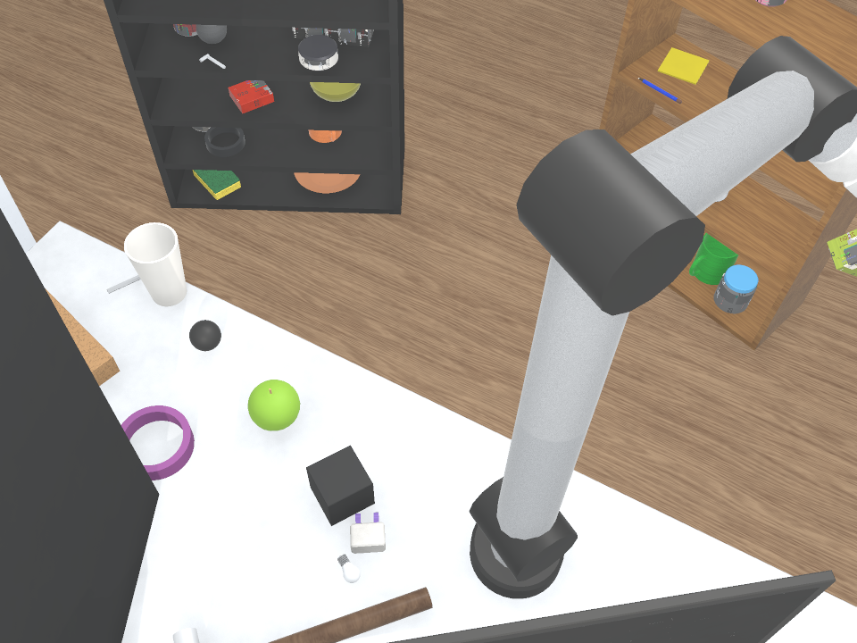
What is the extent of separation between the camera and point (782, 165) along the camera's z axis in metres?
1.76

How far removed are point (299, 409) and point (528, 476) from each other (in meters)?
0.41

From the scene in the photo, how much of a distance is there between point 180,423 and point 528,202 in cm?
71.2

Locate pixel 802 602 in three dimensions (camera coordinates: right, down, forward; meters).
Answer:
(0.282, 0.211, 0.682)

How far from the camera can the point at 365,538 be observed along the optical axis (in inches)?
42.39

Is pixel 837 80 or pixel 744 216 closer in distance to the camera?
pixel 837 80

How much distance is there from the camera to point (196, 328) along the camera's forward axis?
1225 millimetres

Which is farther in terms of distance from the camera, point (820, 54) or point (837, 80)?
point (820, 54)

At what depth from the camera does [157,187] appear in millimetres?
2356

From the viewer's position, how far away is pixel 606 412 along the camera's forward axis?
2.00 metres

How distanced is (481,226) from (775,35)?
874 millimetres

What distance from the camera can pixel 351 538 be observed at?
1.08 meters

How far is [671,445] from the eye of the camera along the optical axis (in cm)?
195.2

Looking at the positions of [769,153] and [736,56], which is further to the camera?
[736,56]

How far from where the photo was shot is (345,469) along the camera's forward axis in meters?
1.09

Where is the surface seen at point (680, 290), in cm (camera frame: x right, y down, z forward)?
(60.3, -7.4, 217.2)

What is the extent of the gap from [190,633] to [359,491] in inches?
9.57
